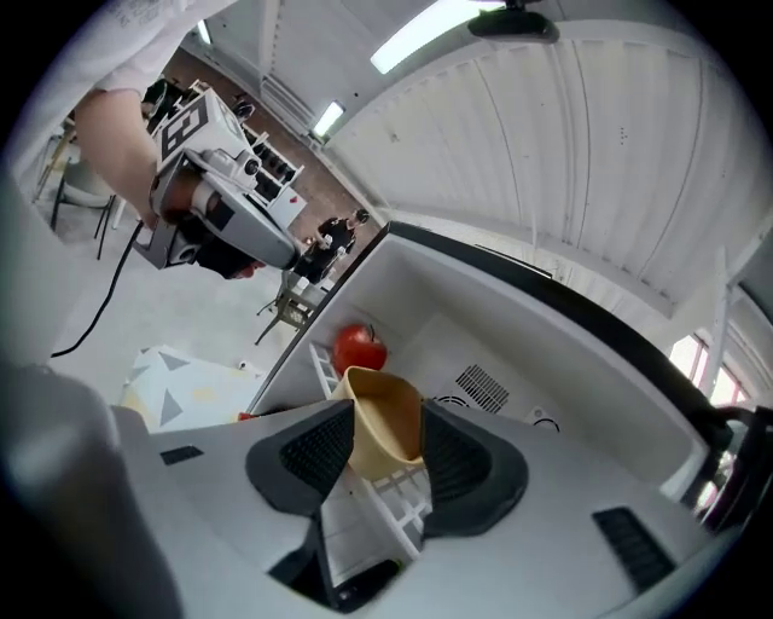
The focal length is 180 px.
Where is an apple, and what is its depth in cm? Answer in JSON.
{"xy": [359, 347], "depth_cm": 24.2}
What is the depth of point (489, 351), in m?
0.285
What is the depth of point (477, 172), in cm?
167.4
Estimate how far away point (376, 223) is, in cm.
398.7
